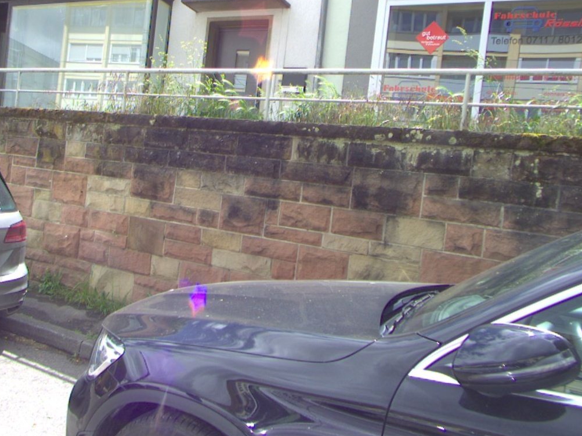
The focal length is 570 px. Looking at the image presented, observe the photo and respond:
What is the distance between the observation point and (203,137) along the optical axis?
4918 mm

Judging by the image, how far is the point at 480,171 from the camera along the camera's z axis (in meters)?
4.12

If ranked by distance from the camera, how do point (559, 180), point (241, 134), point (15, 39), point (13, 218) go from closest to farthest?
1. point (559, 180)
2. point (13, 218)
3. point (241, 134)
4. point (15, 39)

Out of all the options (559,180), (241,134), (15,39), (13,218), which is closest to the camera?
(559,180)

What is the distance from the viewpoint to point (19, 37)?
10.4 m

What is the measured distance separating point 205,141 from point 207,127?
12 centimetres

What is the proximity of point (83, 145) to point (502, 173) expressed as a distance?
12.4 ft

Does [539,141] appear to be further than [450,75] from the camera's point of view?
No

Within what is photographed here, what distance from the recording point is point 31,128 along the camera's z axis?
5773mm

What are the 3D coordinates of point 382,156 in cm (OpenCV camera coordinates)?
(65, -44, 434)

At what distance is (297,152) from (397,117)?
80 centimetres

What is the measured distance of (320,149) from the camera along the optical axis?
4.52 metres

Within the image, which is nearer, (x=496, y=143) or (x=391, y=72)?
(x=496, y=143)

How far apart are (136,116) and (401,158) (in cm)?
266

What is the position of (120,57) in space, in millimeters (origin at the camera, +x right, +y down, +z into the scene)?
(-3038, -2769, 9802)

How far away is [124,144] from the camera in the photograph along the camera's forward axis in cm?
527

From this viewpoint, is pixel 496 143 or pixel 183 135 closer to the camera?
pixel 496 143

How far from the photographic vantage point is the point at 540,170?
4006 millimetres

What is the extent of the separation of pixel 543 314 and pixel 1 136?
18.0 ft

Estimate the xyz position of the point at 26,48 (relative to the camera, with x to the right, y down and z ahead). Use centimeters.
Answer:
(-519, -320, 1054)

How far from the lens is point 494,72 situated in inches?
167

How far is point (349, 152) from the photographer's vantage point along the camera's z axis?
446cm

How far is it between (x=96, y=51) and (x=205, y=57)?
5.95 metres
